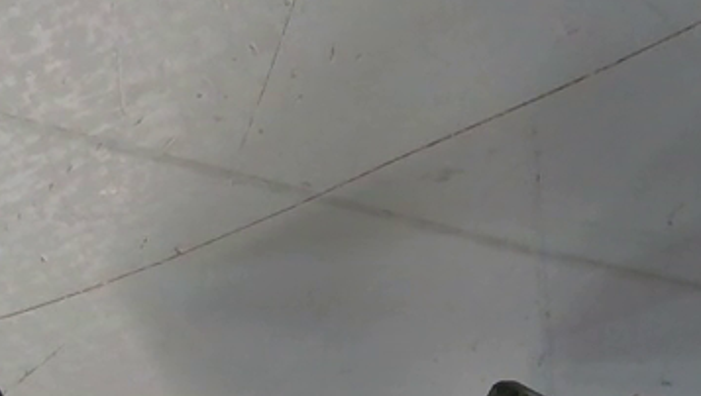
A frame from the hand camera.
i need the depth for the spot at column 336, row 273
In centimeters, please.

16.0 cm.

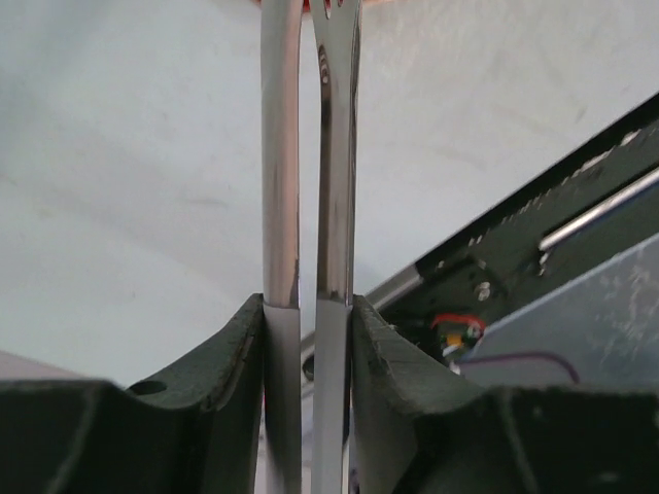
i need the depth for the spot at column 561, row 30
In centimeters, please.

24.5 cm.

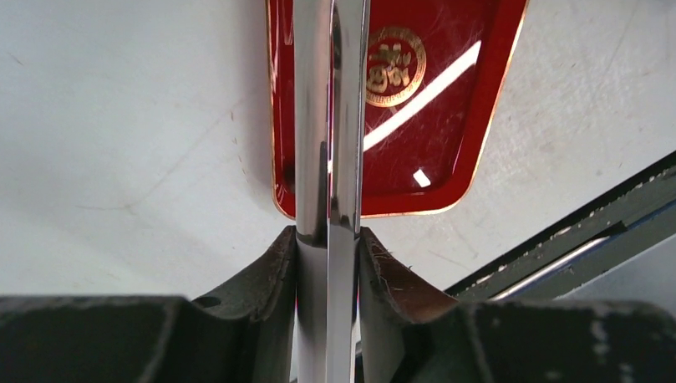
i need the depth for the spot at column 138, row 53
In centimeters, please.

22.1 cm.

